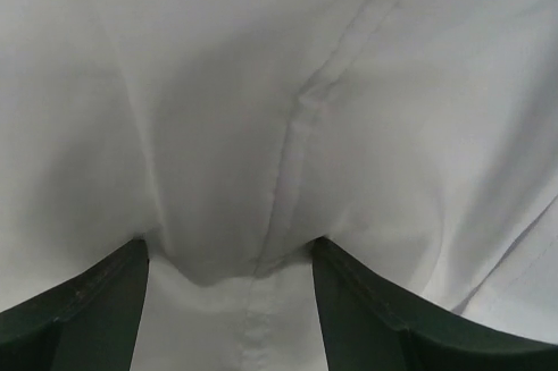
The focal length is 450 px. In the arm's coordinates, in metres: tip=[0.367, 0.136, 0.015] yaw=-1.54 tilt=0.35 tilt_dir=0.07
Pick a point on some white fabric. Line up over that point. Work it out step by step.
White fabric: at (231, 90)
Going straight down, the gripper lands at: (229, 249)
Gap right in the picture ≈ 0.001 m
Gap up in the picture ≈ 0.054 m
Picture right, in the arm's axes = (cos(yaw), sin(yaw)) = (cos(-1.54), sin(-1.54)) = (0.031, -1.000)
Picture up, in the arm's axes = (-sin(yaw), cos(yaw)) = (1.000, 0.031)
Move = gap right · picture right + gap up · picture up = 0.001 · (0.031, -1.000) + 0.054 · (1.000, 0.031) = (0.054, 0.001) m
New position = tip + move = (0.367, 0.136) + (0.054, 0.001) = (0.421, 0.137) m
Distance to move = √(0.054² + 0.001²) = 0.054 m
Lined up before the move (within 0.02 m)? 0.054 ≥ 0.02, so no
